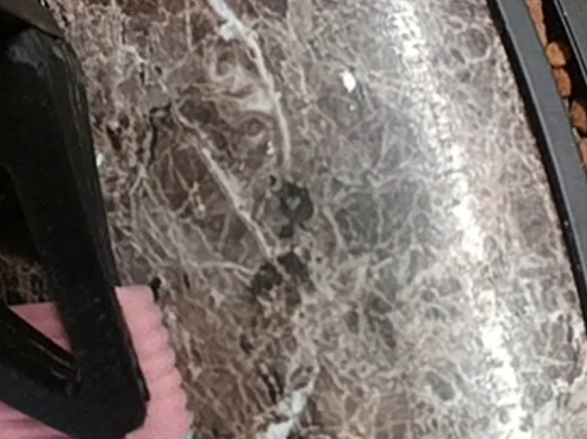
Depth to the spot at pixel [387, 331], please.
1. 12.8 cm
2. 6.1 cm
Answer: 1. 12.8 cm
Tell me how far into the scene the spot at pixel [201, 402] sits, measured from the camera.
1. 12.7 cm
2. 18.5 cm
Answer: 1. 12.7 cm
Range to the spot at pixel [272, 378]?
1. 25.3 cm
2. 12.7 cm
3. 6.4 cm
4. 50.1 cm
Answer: 2. 12.7 cm
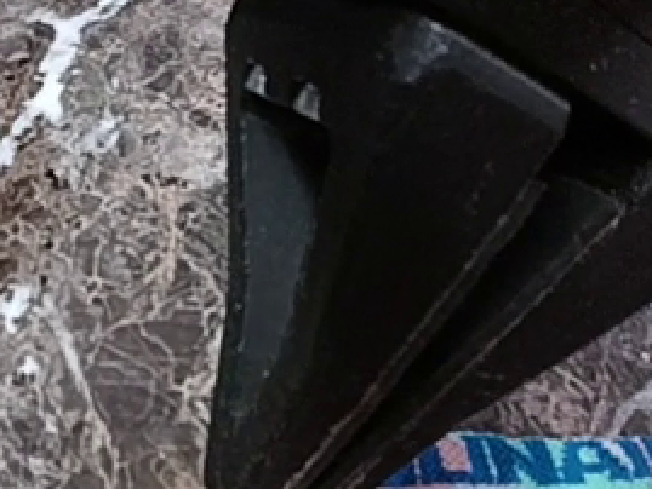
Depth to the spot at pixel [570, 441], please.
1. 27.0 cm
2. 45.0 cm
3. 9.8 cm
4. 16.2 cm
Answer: 4. 16.2 cm
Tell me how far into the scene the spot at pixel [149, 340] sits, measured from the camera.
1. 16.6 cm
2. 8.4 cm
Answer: 1. 16.6 cm
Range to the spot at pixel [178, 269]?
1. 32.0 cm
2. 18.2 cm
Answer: 2. 18.2 cm
